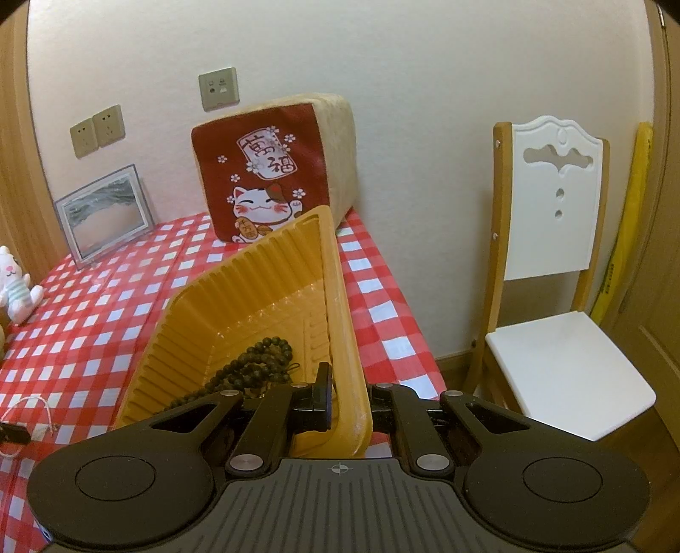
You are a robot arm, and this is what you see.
**Question:** What's the depth to the yellow basket @ (255, 298) (cm)? Just the number.
**Answer:** 30.7

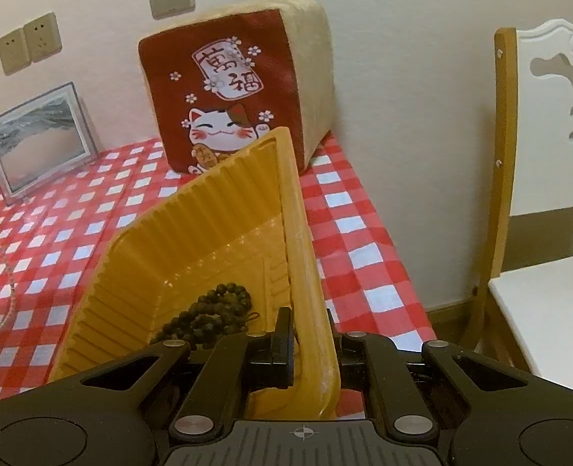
**Question:** What's the depth to the white chair @ (569, 201) (cm)? Just the number.
**Answer:** 63.7

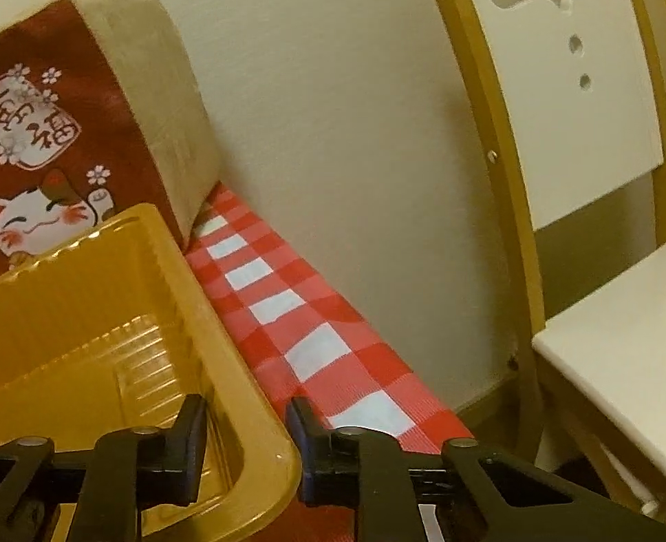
**Question:** What's the depth to the surface at (481, 419) (cm)? Just the number.
**Answer:** 106.2

